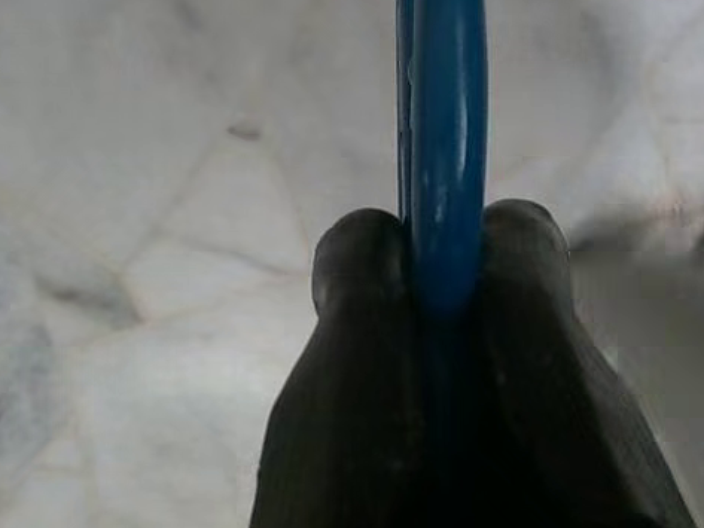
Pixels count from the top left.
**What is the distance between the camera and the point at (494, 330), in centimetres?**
6.6 cm.

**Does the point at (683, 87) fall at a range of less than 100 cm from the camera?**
Yes.

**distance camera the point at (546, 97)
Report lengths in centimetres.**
54.5 cm.

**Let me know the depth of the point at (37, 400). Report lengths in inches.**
27.7 in.

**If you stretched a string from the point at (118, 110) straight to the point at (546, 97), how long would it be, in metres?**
0.428 m.

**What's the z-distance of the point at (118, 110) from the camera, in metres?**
0.613 m.

